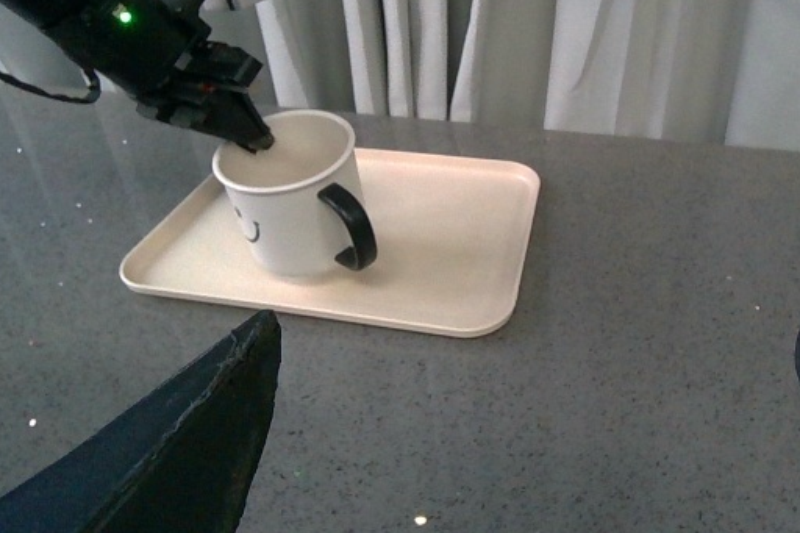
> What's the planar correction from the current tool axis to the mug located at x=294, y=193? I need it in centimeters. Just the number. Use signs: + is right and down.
[-13.5, 13.4]
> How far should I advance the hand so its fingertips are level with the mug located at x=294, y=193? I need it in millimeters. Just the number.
274
